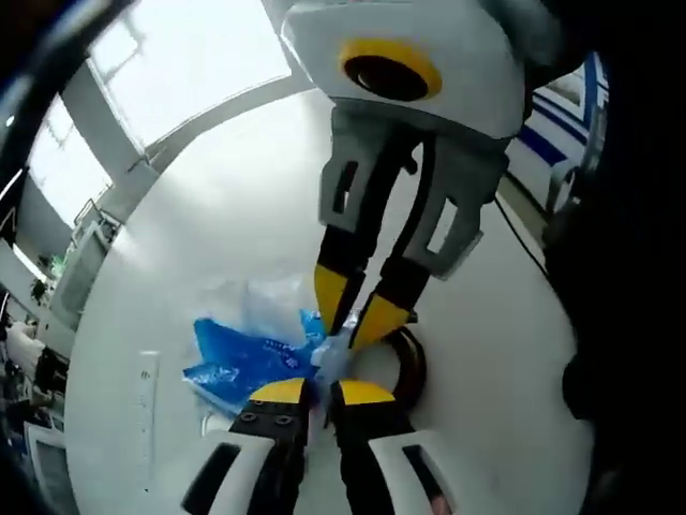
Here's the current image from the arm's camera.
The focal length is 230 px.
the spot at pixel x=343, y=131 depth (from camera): 10cm.
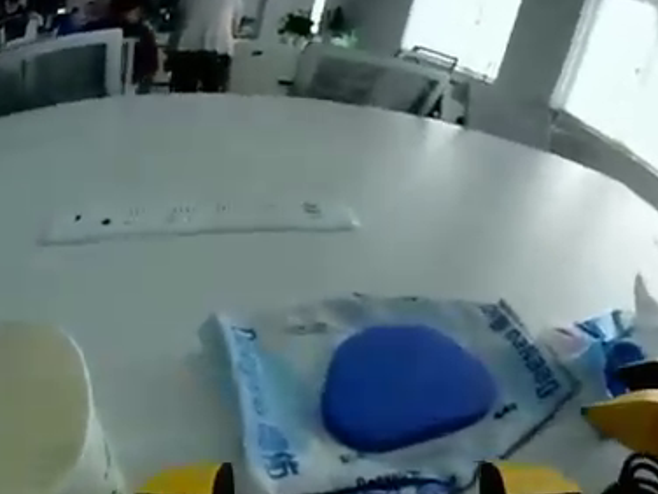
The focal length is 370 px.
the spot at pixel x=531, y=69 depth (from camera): 217cm.
